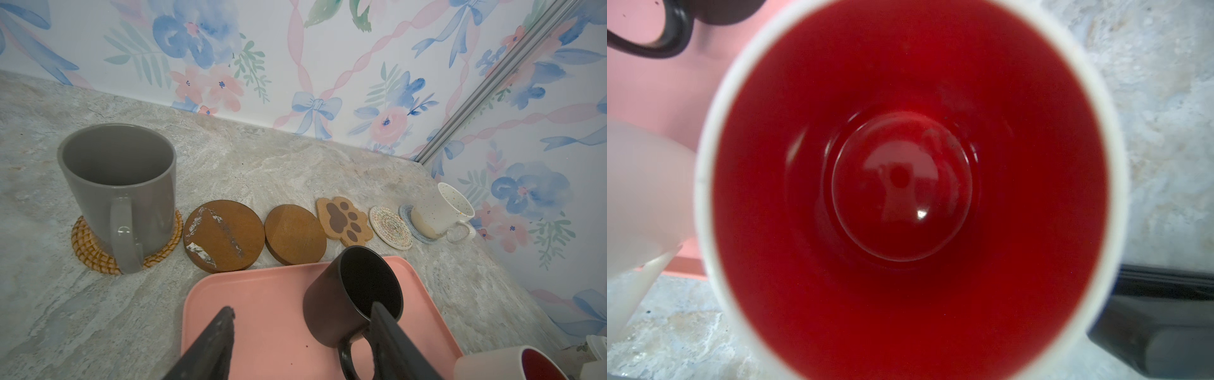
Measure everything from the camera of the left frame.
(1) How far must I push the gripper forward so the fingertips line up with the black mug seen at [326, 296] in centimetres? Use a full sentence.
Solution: In the gripper's forward direction, the gap from the tips to the black mug seen at [326, 296] measures 10.1cm.
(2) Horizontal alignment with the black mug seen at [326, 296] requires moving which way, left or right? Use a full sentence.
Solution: Horizontally, the black mug seen at [326, 296] is offset from the gripper to the right.
